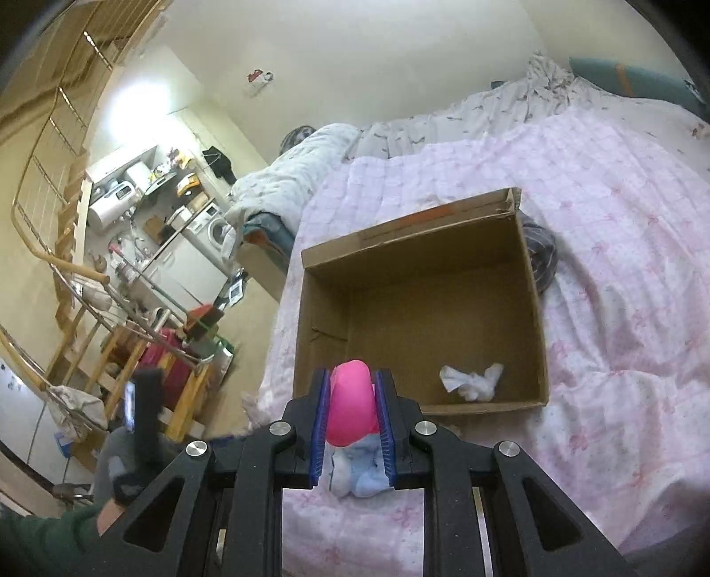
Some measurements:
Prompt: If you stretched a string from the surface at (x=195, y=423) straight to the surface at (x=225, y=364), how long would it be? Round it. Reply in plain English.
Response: It comes to 44 centimetres.

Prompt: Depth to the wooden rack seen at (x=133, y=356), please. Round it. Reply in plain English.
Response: Maybe 140 centimetres.

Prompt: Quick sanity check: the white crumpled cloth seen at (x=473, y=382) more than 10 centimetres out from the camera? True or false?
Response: True

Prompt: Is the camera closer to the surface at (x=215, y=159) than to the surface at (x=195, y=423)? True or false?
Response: False

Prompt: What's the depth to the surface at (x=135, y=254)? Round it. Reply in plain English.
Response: Its depth is about 229 centimetres.

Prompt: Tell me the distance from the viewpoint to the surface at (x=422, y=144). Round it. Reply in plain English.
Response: I'd estimate 92 centimetres.

